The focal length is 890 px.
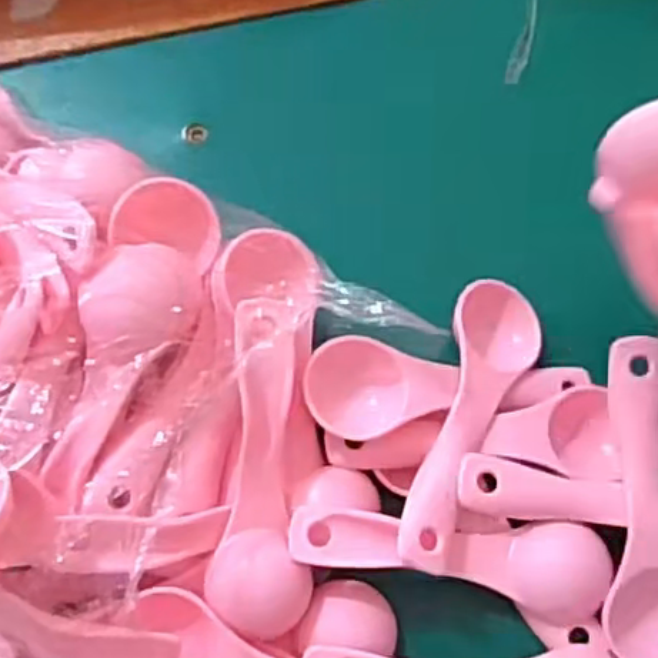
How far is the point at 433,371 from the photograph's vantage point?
0.315 meters

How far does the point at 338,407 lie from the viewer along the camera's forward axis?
0.307m

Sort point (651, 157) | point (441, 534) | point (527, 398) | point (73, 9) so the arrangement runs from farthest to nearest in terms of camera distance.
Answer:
point (73, 9) > point (527, 398) > point (441, 534) > point (651, 157)

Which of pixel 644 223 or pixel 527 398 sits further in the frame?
pixel 527 398

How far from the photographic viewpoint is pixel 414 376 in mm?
313

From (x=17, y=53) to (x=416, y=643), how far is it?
11.66 inches

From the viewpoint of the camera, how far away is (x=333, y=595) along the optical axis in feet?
0.998

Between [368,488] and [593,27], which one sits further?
[593,27]

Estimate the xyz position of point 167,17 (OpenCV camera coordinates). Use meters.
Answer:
(-0.071, -0.137, 0.411)

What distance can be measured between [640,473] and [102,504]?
0.183 metres

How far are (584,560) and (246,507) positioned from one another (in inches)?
4.67

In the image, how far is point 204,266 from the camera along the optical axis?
0.310 metres

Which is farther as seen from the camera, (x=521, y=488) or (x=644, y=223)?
(x=521, y=488)

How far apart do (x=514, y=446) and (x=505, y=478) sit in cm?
1.3

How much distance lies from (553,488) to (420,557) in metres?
0.056

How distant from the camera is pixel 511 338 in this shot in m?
0.332

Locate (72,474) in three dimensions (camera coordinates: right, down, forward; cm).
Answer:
(-8.4, 4.8, 29.1)

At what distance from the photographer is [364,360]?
1.028 ft

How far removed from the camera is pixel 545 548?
305 millimetres

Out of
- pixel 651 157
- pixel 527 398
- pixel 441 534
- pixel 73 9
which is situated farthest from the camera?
pixel 73 9

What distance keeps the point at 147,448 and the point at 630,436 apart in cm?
16.6

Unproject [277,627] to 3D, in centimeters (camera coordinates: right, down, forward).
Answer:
(-1.7, 9.9, 29.0)

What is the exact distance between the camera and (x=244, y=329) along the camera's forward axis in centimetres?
29.6
